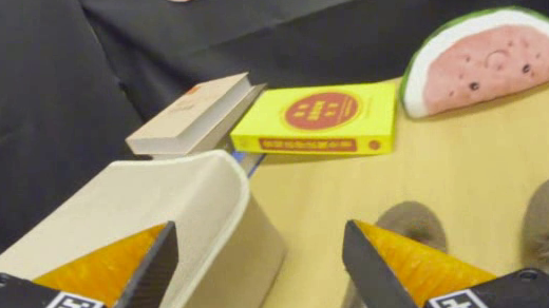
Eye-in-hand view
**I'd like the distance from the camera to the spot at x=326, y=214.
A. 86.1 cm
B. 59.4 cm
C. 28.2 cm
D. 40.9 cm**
D

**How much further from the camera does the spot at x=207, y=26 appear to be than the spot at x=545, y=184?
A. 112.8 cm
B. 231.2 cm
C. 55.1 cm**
C

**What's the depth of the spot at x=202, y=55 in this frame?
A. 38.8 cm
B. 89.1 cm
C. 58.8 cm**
B

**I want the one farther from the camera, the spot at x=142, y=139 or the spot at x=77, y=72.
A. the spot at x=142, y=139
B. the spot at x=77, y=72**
B

